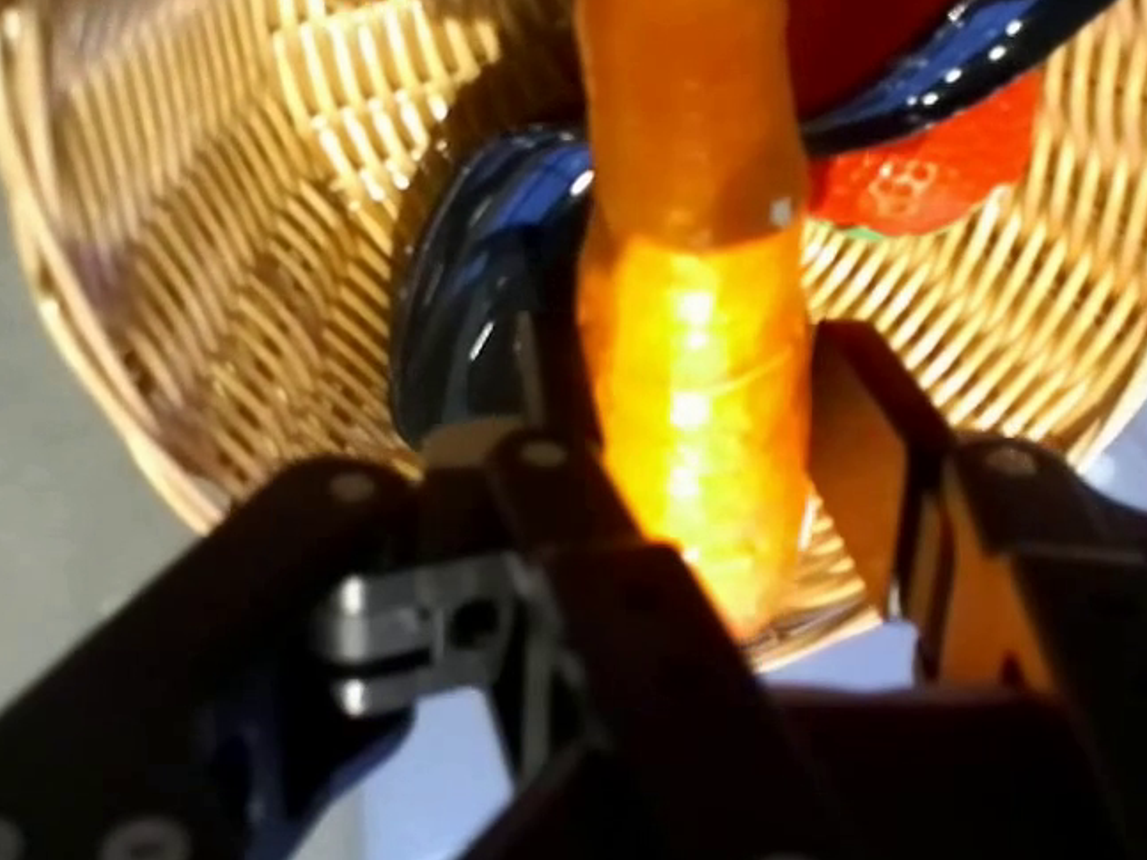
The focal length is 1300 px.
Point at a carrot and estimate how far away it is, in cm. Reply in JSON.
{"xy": [695, 323], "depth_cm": 15.2}
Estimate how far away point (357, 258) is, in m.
0.222
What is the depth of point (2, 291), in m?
0.342
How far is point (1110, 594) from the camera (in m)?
0.098
